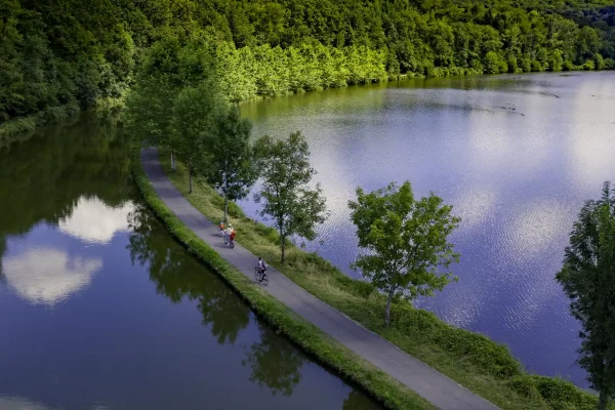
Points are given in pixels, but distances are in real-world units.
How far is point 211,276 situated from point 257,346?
246 inches

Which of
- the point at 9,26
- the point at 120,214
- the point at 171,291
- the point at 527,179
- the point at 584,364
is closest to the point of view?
the point at 584,364

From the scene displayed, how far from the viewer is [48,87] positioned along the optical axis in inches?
2451

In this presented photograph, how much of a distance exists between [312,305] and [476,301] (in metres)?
7.27

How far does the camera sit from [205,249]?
27.9m

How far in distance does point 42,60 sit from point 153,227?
1606 inches

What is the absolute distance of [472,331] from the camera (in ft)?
72.0

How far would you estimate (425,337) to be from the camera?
20.0m

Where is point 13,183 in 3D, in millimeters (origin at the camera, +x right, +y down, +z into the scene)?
(-20540, -1470, 40562)

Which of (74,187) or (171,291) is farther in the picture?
(74,187)

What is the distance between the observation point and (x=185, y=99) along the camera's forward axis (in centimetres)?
3822

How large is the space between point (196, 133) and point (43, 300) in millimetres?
16142

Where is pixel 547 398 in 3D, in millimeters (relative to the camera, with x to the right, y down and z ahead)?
(7052, 5669, 17016)

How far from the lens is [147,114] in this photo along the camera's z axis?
43.7 metres

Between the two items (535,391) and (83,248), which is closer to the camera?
(535,391)

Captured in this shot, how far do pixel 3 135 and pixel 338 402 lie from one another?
159 ft

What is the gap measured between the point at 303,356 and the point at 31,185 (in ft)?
94.2

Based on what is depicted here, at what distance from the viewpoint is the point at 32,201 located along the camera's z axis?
3688 cm

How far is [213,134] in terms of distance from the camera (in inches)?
1225

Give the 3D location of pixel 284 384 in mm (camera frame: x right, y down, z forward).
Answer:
(-752, 5869, 18922)

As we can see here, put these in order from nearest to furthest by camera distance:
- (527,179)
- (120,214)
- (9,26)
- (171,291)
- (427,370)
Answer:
(427,370)
(171,291)
(120,214)
(527,179)
(9,26)

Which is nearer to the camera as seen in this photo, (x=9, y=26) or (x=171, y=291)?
(x=171, y=291)

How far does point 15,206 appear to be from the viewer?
35875 millimetres
